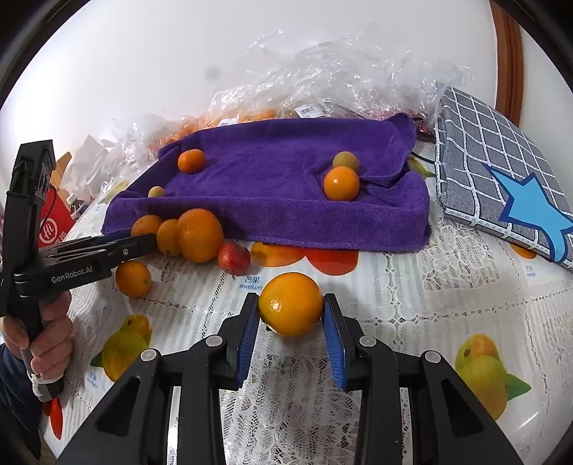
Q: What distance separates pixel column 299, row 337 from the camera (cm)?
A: 12.2
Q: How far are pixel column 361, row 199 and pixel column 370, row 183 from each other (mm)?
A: 21
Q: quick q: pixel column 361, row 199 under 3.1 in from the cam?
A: no
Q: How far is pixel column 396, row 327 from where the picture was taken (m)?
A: 0.115
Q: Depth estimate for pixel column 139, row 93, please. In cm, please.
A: 40.3
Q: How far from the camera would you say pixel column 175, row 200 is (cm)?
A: 18.0
